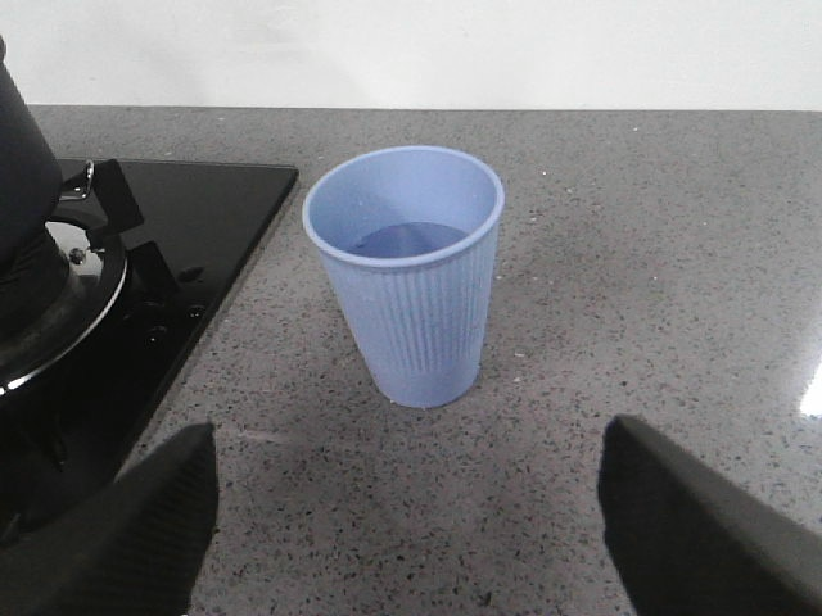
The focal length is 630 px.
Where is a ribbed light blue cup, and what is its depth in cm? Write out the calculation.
Pixel: (401, 221)
Endpoints: (377, 384), (412, 147)
Span in the image = sqrt((412 - 377)^2 + (384 - 147)^2) = 240 px
True span: about 11.4 cm
Distance from the camera = focal length * true span / span in the image = 630 * 11.4 / 240 = 29.9 cm
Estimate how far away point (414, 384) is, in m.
0.293
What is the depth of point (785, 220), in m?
0.388
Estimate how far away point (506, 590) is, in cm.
24.6
